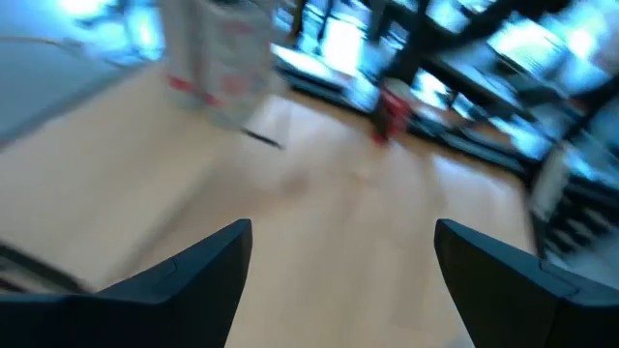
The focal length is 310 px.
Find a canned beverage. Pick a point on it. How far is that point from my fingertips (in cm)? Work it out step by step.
Where the fingertips would meet: at (341, 232), depth: about 11.0 cm
Canned beverage: at (392, 112), depth: about 62.2 cm
Forward = object depth - fingertip depth = 62.2 - 11.0 = 51.2 cm
Right of the fingertips: about 14.9 cm
Down from the fingertips: about -14.8 cm
Straight-line distance = sqrt(forward^2 + right^2 + down^2) = sqrt(51.2^2 + 14.9^2 + (-14.8)^2) = 55.3 cm
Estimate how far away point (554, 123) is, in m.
0.634
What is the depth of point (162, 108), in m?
0.417
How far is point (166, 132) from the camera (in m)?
0.388
